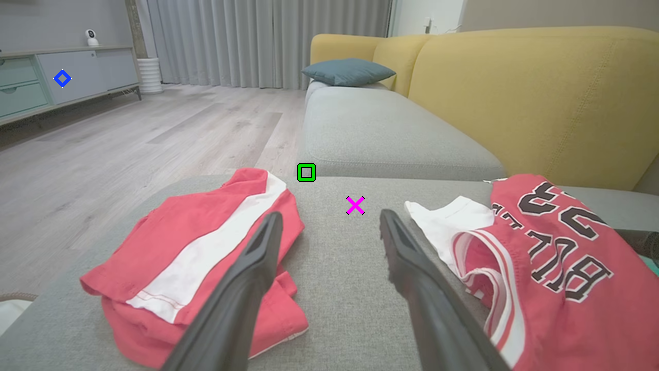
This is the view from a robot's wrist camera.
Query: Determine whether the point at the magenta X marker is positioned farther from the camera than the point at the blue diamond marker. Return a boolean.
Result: False
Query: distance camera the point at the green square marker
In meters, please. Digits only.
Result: 0.64
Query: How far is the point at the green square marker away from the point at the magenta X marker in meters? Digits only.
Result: 0.31
